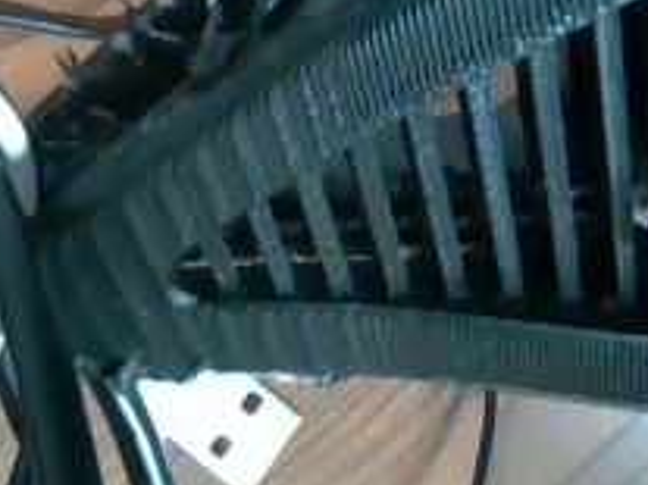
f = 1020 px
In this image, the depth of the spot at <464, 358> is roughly 0.096 metres.
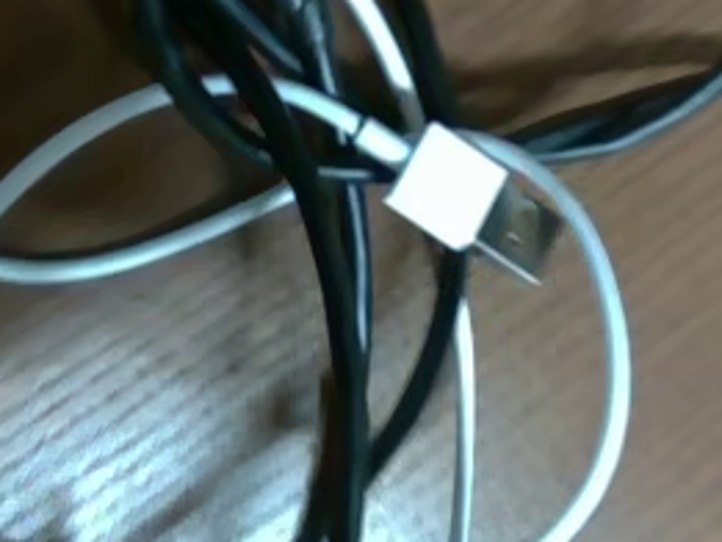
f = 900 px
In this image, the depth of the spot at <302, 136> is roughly 0.138 metres.
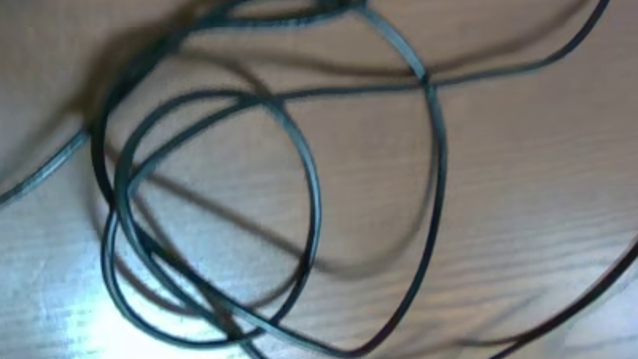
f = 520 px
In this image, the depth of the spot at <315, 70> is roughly 0.234 metres.
